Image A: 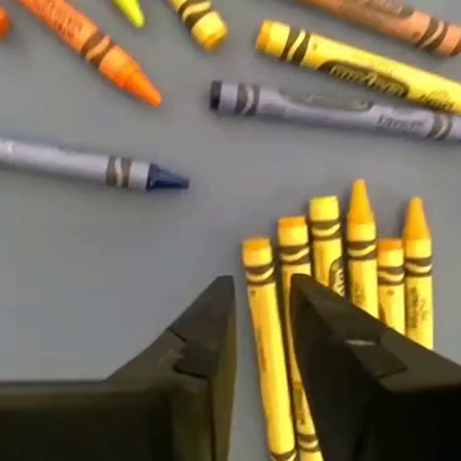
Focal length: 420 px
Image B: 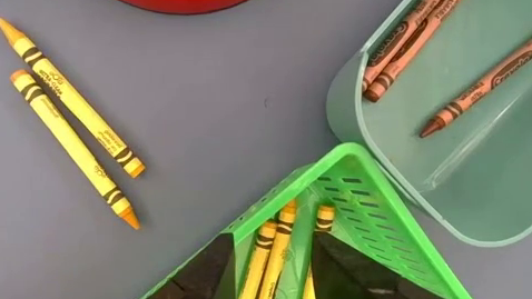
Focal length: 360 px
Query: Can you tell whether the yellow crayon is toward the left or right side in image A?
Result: Right
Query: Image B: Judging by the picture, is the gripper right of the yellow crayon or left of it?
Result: Right
